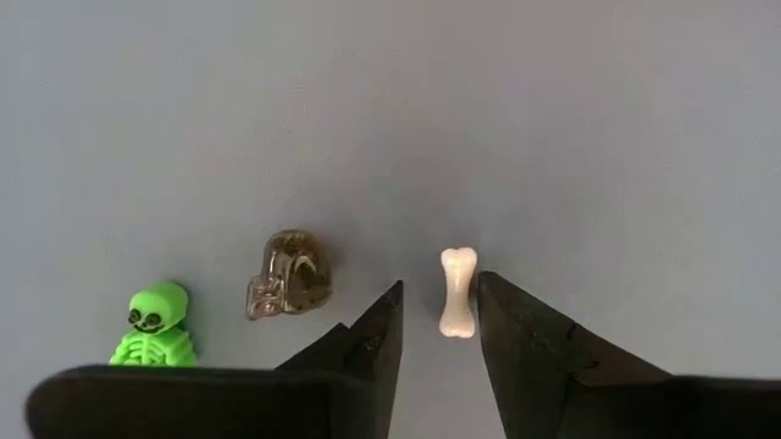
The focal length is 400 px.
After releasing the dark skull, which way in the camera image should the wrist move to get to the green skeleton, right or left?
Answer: left
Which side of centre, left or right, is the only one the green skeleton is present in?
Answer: left
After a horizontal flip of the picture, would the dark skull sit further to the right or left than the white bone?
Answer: right
